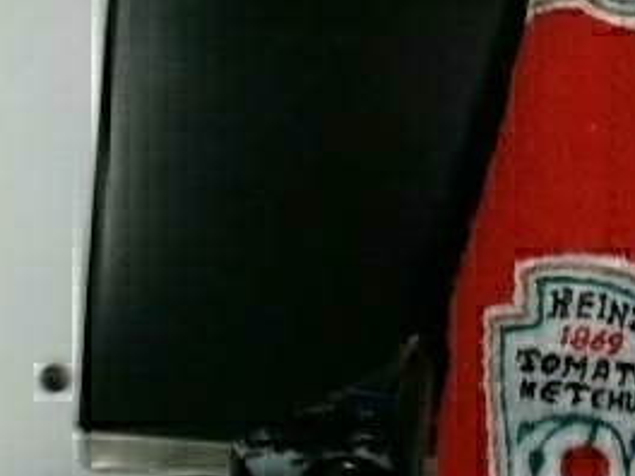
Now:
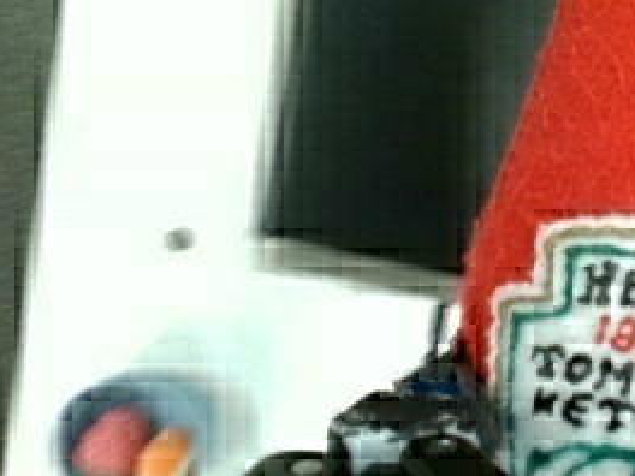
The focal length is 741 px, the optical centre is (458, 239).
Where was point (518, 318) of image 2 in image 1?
moved
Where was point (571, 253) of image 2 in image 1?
moved
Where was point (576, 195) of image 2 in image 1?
moved
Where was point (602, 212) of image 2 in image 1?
moved
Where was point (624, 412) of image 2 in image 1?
moved
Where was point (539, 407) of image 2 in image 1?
moved
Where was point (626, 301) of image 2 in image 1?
moved
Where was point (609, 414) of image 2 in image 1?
moved
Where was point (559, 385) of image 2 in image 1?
moved
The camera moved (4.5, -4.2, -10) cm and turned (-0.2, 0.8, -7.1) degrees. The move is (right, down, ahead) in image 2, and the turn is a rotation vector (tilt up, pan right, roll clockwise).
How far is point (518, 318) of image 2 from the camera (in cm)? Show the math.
In image 1: it moved, so can't triangulate
Depth by eye: about 13.6 cm
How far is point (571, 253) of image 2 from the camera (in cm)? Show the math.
In image 1: it moved, so can't triangulate
Depth by eye: about 13.4 cm
